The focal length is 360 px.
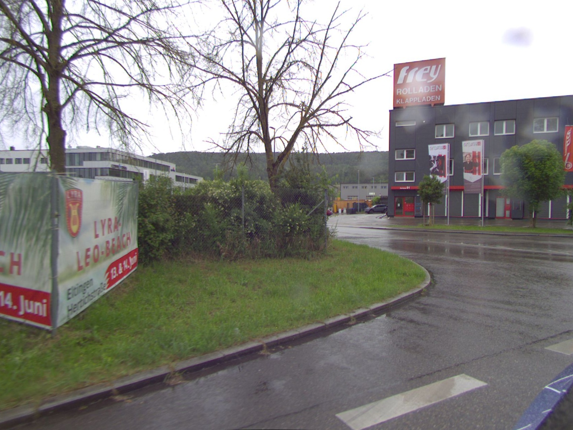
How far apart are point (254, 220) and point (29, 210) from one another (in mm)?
6934

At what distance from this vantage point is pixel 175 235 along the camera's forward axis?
28.3 feet

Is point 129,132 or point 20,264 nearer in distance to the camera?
point 20,264

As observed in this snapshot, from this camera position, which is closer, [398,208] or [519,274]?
[519,274]

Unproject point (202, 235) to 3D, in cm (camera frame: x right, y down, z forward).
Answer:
(-233, 54, 979)

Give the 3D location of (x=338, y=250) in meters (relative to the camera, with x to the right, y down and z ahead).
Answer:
(1.76, 1.14, 12.08)

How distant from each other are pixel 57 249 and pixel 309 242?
7669 mm

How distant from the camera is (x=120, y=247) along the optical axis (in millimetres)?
6181

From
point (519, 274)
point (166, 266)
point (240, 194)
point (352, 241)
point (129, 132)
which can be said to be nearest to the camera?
point (166, 266)

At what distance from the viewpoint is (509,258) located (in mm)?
11731

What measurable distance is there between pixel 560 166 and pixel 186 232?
26.6 metres

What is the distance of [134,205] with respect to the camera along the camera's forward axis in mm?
7023

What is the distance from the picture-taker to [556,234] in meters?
21.3

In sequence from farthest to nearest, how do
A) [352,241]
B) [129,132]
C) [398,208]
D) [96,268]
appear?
[398,208]
[352,241]
[129,132]
[96,268]

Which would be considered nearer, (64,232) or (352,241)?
(64,232)

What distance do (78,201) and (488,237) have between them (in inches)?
792

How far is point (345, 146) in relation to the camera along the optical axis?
1407 centimetres

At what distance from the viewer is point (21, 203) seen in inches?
160

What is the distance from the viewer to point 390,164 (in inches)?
1651

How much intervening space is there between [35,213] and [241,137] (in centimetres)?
1065

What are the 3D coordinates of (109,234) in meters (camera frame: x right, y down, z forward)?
(-2.88, 0.30, 5.66)

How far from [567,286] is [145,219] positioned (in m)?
9.01

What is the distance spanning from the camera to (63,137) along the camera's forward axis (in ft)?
30.0
